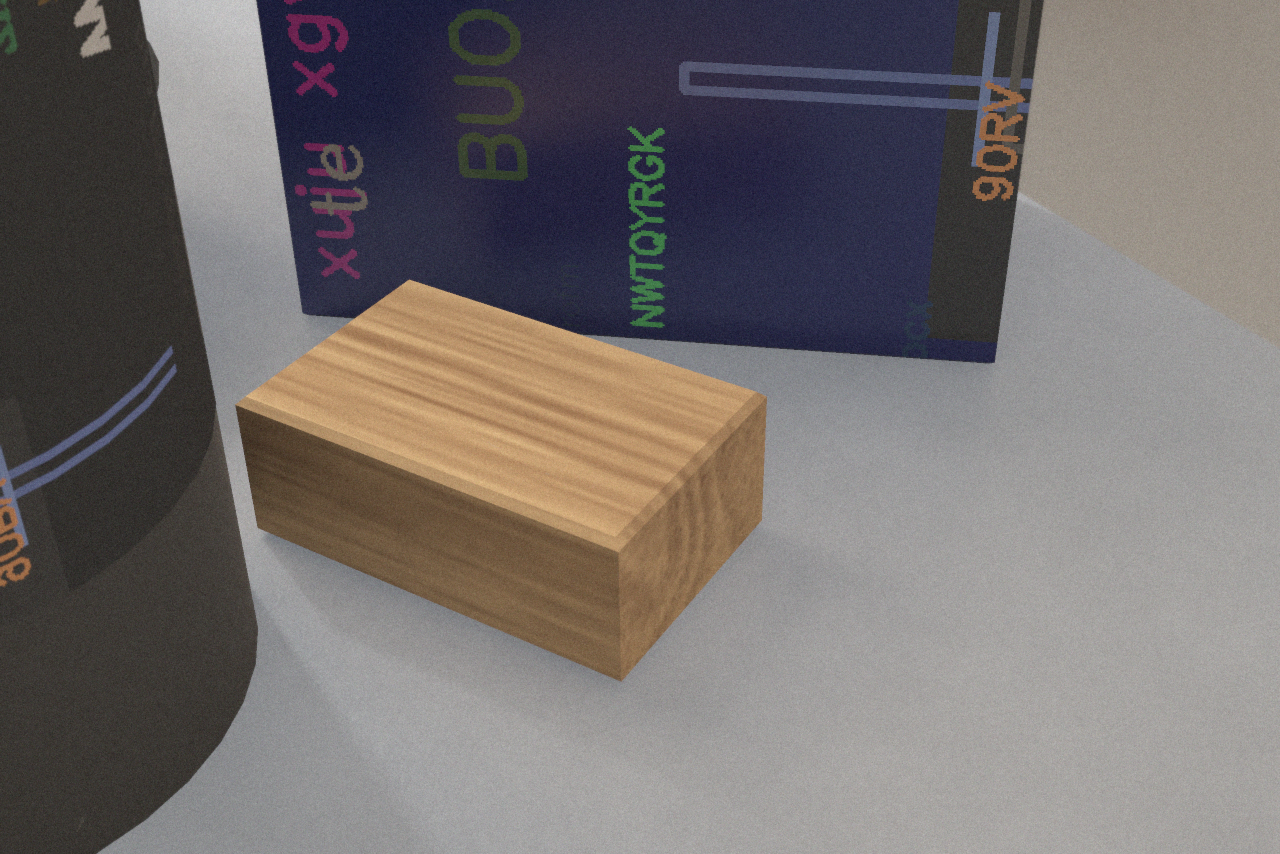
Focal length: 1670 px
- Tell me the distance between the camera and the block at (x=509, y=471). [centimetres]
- 23.3 cm.
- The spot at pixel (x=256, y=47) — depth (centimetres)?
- I'd say 42.2 cm.
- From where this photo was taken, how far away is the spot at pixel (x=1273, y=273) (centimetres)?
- Roughly 212.1 cm.
